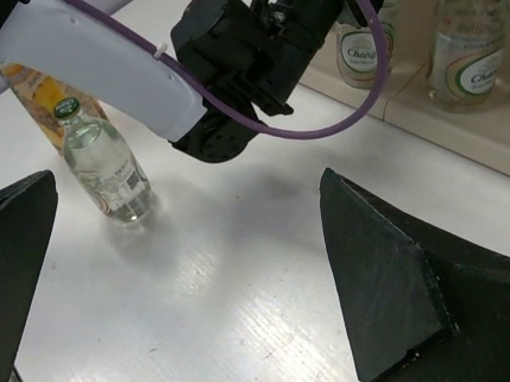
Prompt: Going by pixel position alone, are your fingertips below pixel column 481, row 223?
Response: no

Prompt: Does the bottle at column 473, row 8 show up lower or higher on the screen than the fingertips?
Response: higher

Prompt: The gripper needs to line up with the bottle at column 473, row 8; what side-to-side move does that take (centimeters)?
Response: 24.3 right

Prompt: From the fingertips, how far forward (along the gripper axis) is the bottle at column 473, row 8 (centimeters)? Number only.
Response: 26.3

